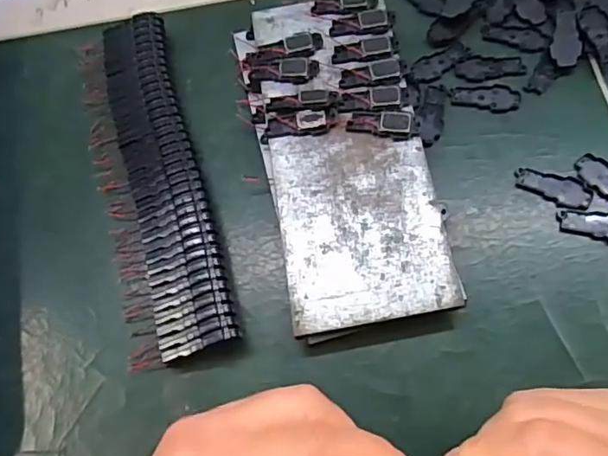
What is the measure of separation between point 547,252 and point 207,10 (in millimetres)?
255

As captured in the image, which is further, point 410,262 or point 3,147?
point 3,147

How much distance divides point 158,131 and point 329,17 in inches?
4.73

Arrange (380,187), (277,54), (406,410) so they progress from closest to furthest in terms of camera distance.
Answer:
(406,410), (380,187), (277,54)

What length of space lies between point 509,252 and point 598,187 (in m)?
0.059

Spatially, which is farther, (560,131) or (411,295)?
(560,131)

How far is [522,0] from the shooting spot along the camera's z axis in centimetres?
32.4

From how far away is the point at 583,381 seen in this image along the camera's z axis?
0.806 feet

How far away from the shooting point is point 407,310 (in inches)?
10.02

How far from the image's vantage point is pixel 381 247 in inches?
10.54

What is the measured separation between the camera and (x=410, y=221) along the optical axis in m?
0.270

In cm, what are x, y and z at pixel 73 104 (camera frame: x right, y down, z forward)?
(-14.2, -7.7, 34.8)

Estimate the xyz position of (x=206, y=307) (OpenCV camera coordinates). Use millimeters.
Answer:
(-47, 38, 270)

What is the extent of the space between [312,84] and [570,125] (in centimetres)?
14.4

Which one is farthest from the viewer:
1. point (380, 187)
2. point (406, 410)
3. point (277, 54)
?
point (277, 54)

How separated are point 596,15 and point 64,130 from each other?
12.69 inches

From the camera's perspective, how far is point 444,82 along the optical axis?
31.3 cm

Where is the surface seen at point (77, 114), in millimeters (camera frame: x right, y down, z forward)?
(-138, -69, 344)

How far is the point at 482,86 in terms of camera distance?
12.17 inches

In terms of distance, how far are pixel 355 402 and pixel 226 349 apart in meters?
0.067

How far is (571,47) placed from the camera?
0.303 m

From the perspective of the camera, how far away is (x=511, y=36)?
0.320 meters

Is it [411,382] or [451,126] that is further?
[451,126]
